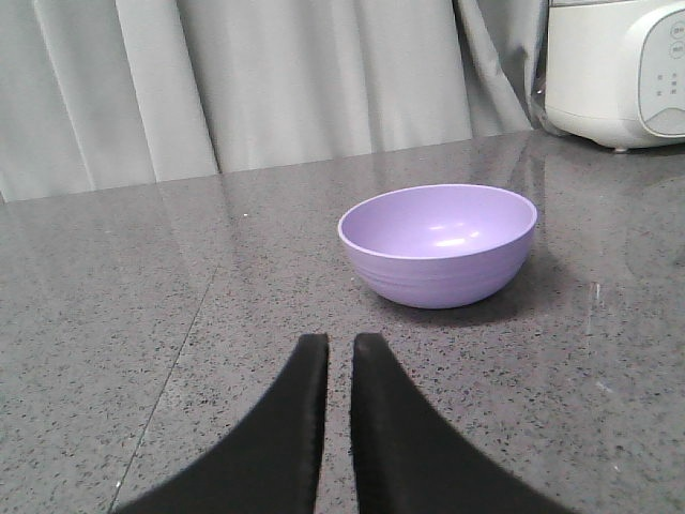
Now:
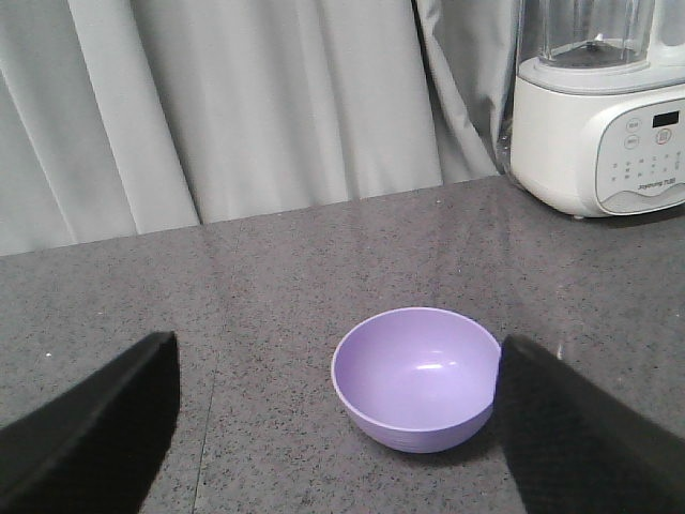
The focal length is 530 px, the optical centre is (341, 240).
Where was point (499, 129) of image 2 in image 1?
[533, 81]
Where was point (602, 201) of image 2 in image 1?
[646, 120]
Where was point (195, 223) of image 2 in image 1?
[214, 172]
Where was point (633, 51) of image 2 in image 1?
out of view
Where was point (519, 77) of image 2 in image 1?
[553, 7]
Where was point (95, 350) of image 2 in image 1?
[96, 256]
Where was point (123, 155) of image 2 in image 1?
[146, 94]
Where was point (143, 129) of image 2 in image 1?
[167, 65]
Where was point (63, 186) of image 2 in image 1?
[85, 127]
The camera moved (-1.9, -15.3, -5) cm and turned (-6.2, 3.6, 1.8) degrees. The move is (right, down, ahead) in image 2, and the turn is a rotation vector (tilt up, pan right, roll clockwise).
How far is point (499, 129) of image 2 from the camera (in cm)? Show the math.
Same point in image 1: (533, 81)
Lens distortion: small
Without the rotation = (533, 81) rotated by (6.2, -3.6, -1.8) degrees = (497, 15)
Parallax in y = 15 - 129 = -114 px
Pixels from centre = 15 - 240 = -225 px
Depth = (focal length × move down - pixels from centre × move ahead) / parallax = (530 × (-15.3) - (-225) × (-5)) / (-114) = (-8109 - 1125) / (-114) = -9234 / (-114) = 81.0 cm
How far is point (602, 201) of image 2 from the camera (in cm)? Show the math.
Same point in image 1: (646, 120)
Lens distortion: small
Without the rotation = (646, 120) rotated by (6.2, -3.6, -1.8) degrees = (607, 54)
Parallax in y = 54 - 201 = -147 px
Pixels from centre = 54 - 240 = -186 px
Depth = (focal length × move down - pixels from centre × move ahead) / parallax = (530 × (-15.3) - (-186) × (-5)) / (-147) = (-8109 - 930) / (-147) = -9039 / (-147) = 61.5 cm
